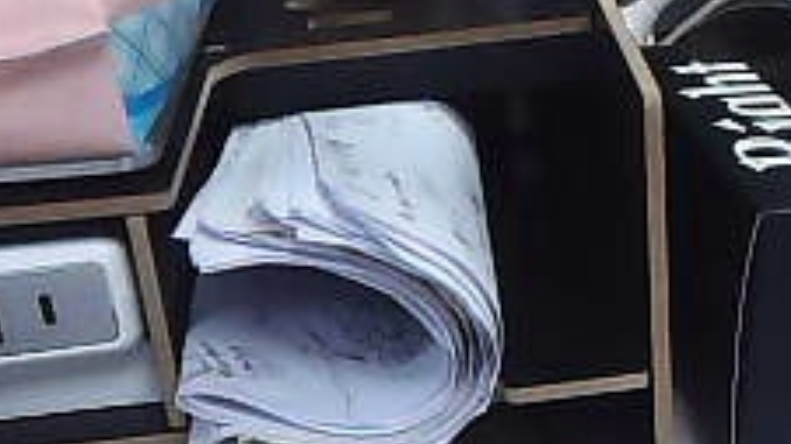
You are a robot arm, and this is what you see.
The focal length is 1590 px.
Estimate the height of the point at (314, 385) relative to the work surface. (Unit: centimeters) Roughly 6.1 centimeters
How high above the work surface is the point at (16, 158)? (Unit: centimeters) Roughly 11.9 centimeters
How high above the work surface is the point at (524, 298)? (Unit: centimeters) Roughly 4.5 centimeters
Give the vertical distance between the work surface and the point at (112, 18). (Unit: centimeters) Roughly 14.8 centimeters
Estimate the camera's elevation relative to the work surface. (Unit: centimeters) Roughly 23.6 centimeters
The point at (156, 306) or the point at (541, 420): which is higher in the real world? The point at (156, 306)
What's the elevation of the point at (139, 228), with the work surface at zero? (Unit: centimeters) Roughly 9.7 centimeters
